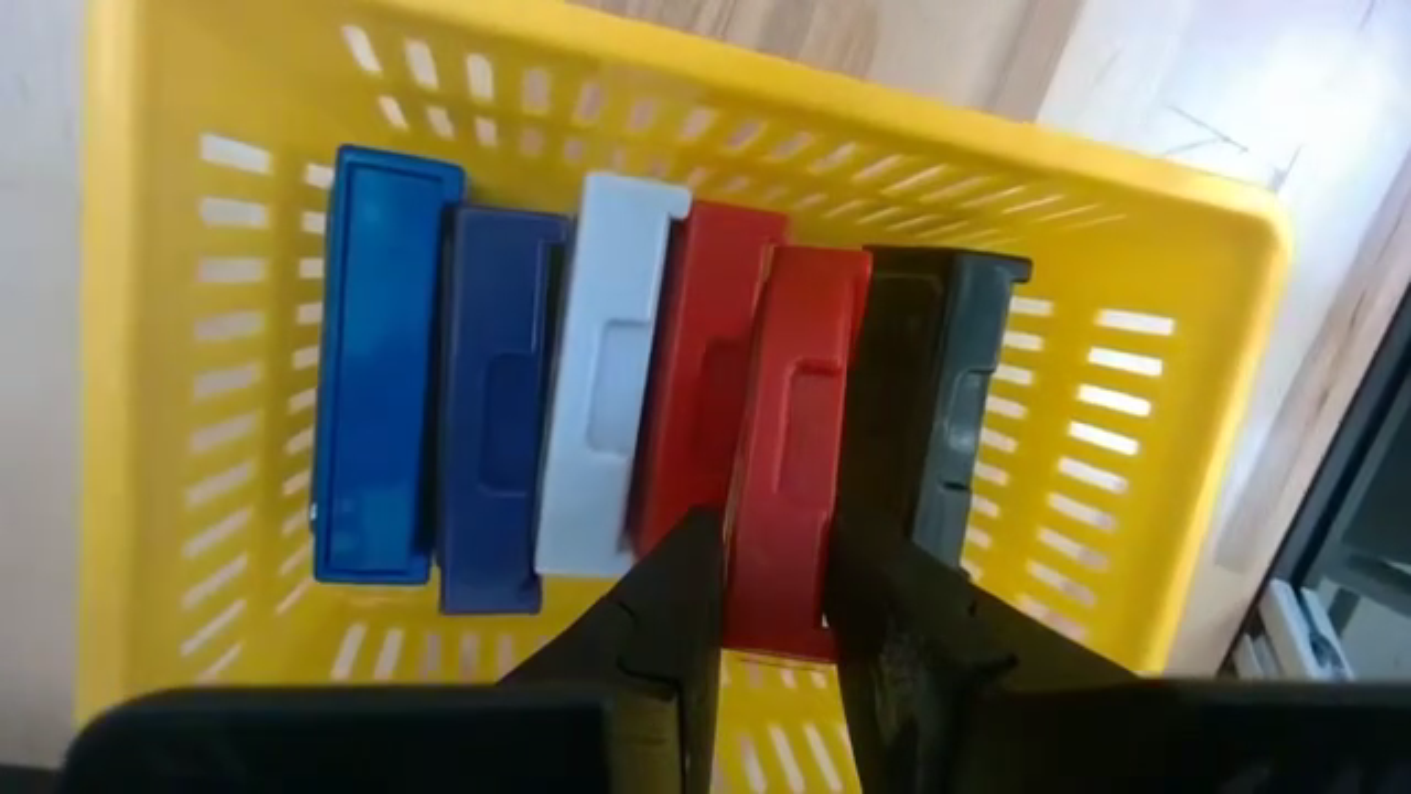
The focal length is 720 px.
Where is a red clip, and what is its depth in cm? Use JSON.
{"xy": [816, 294], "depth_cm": 9.4}
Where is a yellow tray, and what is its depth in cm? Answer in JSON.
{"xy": [536, 89], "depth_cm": 9.4}
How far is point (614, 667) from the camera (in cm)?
6.0
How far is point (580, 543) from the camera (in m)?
0.103
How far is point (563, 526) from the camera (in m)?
0.102
